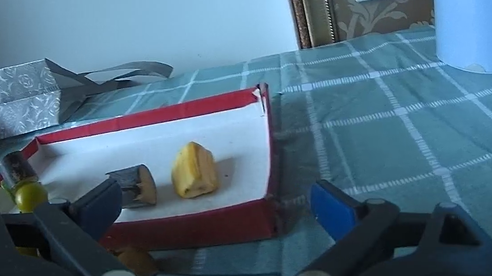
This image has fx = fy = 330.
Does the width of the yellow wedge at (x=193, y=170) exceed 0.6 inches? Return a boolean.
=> True
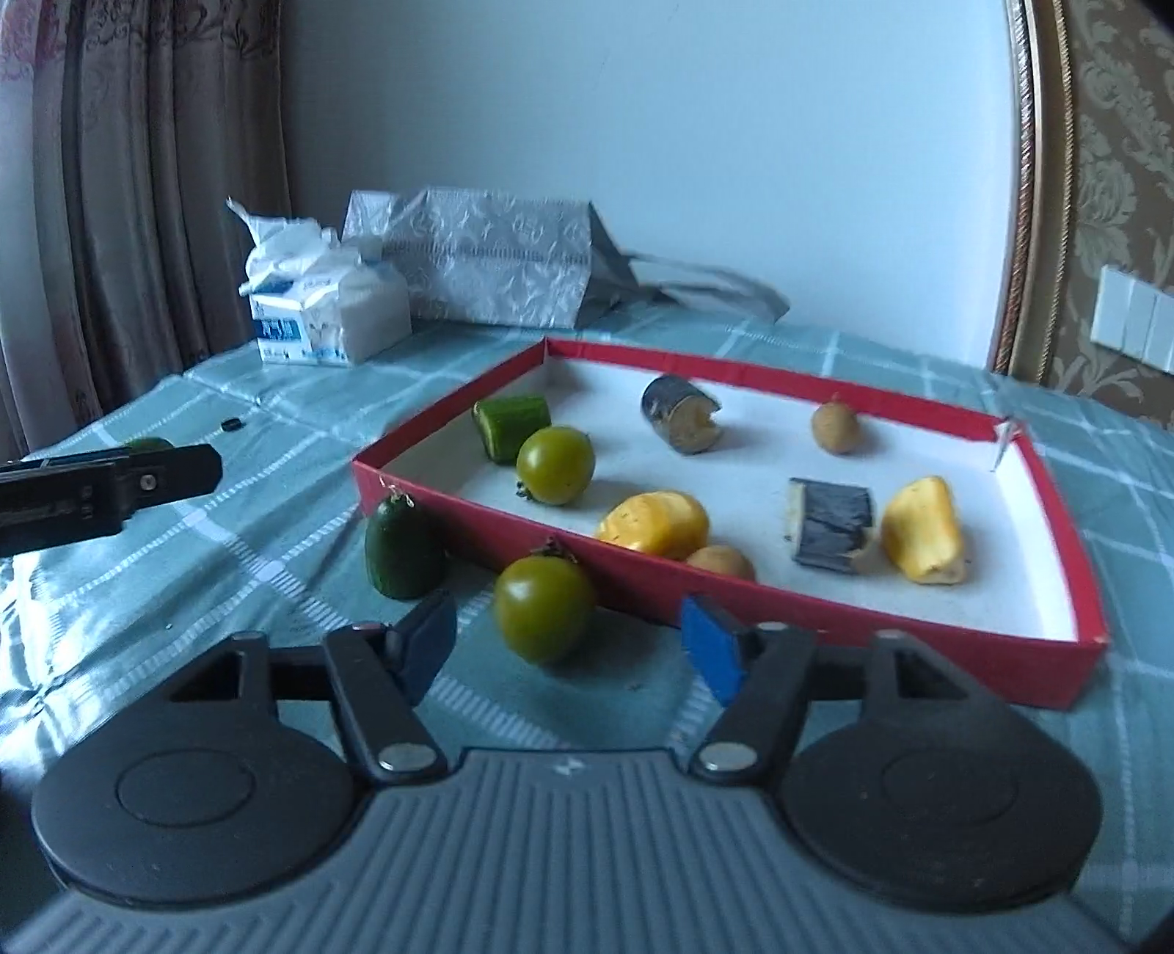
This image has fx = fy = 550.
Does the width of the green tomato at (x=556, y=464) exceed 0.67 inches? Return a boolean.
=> True
